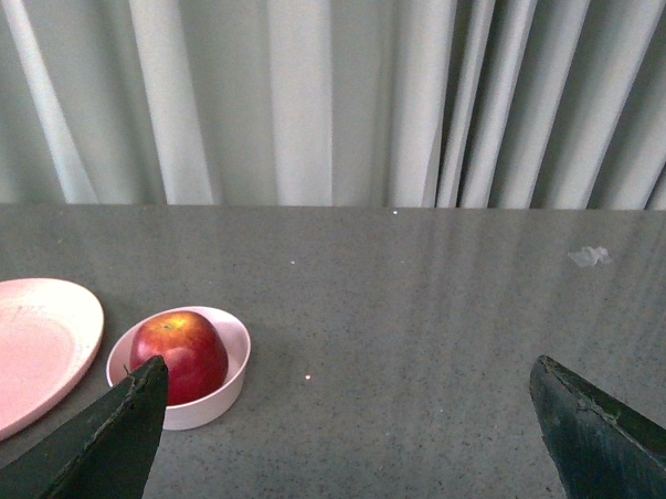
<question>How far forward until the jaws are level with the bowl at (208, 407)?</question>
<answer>roughly 16.9 cm</answer>
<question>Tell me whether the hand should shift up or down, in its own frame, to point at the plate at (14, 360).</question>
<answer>down</answer>
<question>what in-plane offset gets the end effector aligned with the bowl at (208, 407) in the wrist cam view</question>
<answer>left 9.1 cm, then down 19.8 cm</answer>
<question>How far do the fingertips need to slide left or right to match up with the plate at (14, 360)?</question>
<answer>left 29.9 cm</answer>
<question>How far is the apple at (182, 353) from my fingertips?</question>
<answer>roughly 27.1 cm</answer>
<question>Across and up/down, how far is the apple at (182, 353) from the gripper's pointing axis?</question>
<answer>left 11.1 cm, then down 15.9 cm</answer>
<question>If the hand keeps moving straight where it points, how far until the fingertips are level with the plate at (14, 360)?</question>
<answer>roughly 24.7 cm</answer>
